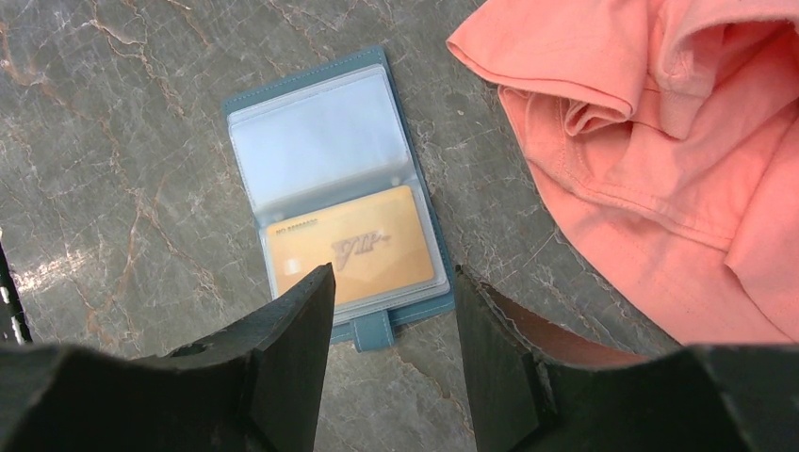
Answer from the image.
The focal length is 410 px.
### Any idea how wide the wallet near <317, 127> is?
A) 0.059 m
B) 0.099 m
B)

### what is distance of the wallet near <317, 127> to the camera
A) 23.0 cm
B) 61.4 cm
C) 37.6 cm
A)

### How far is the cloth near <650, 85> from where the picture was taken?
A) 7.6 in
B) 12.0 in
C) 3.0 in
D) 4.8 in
A)

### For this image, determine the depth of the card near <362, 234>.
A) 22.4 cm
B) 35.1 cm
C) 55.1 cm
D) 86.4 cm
A)

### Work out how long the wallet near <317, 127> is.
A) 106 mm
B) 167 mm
B)

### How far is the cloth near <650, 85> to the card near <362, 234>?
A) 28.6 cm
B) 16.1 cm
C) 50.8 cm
B)

